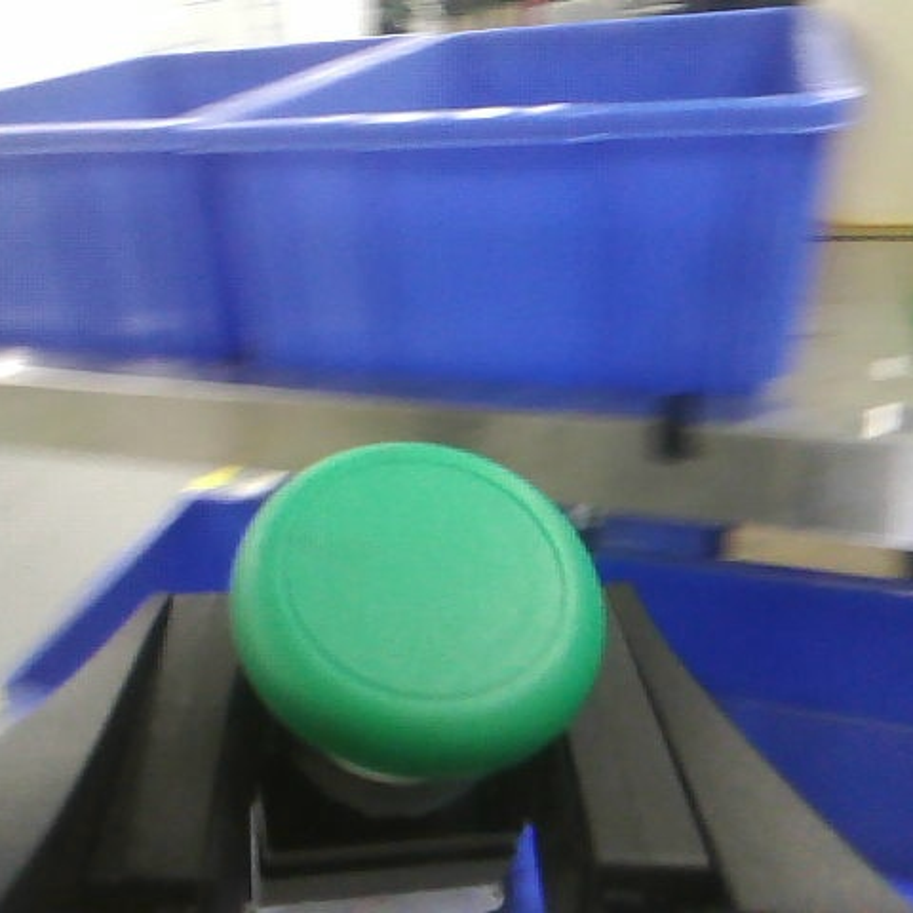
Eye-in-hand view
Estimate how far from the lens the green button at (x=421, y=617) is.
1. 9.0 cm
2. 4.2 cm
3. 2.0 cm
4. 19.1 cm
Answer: 1
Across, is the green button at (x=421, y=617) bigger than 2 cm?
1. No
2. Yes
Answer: 2
